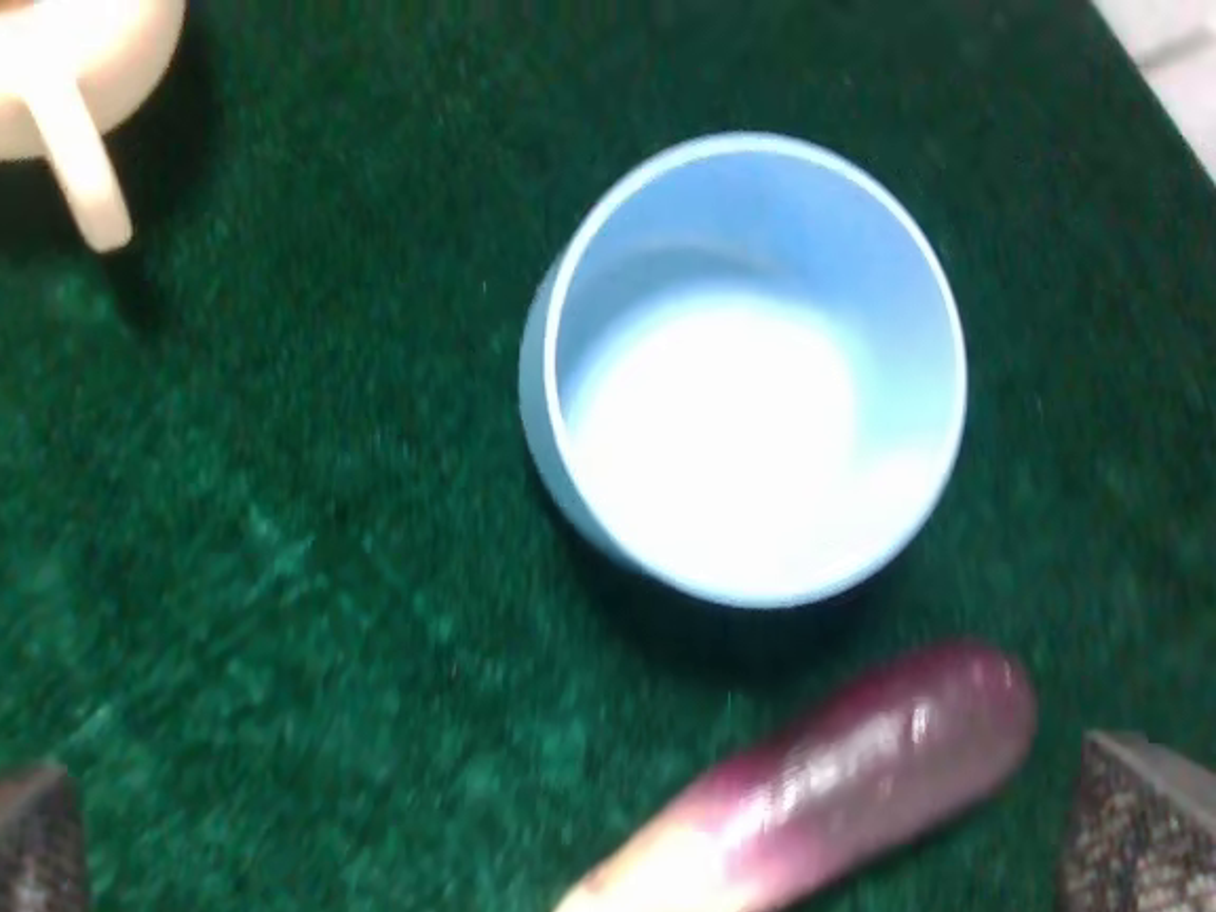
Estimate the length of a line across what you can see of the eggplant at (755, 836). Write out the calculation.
Real size ≈ 4.0 cm
Edge pixels: (716, 767), (791, 901)
Size in pixels = √((791 − 716)² + (901 − 767)²) = 154 px
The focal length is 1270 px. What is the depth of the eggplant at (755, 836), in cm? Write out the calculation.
Distance from the camera = focal length × real size / size in pixels = 1270 × 4.0 / 154 = 33.0 cm
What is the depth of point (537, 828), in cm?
35.8
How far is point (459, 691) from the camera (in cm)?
35.3
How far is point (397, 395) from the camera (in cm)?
35.0
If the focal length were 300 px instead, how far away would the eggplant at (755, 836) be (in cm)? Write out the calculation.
Distance from the camera = focal length × real size / size in pixels = 300 × 4.0 / 154 = 7.8 cm
